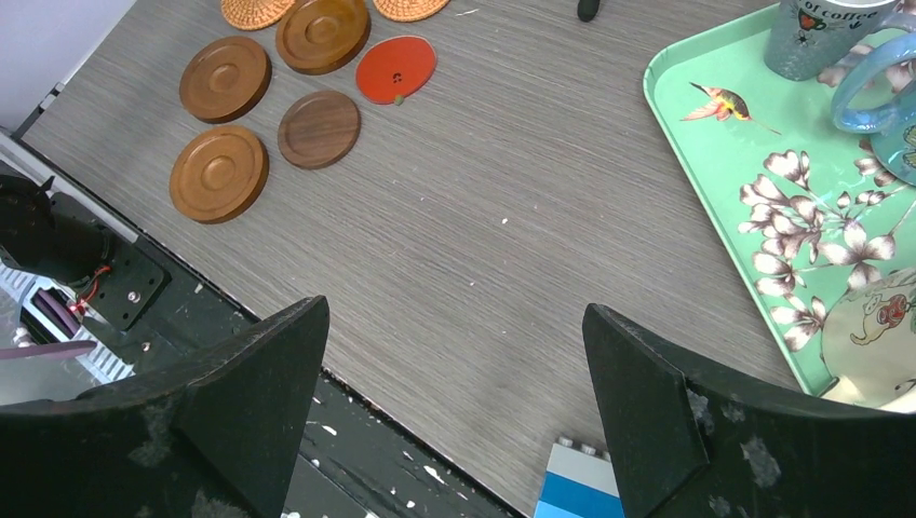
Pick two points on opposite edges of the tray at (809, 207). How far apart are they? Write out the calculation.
Real size ≈ 13.3 cm
Edges: (719, 233), (869, 153)
Size in the image = √((869 − 719)² + (233 − 153)²) = 170 px
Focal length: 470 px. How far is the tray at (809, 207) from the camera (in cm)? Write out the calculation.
Depth = focal length × real size ÷ size in the image = 470 × 13.3 ÷ 170 = 36.8 cm
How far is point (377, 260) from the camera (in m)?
0.423
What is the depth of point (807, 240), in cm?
35.0
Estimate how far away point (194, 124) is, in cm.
51.7
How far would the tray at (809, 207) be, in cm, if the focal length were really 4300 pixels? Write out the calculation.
Depth = focal length × real size ÷ size in the image = 4300 × 13.3 ÷ 170 = 336.4 cm
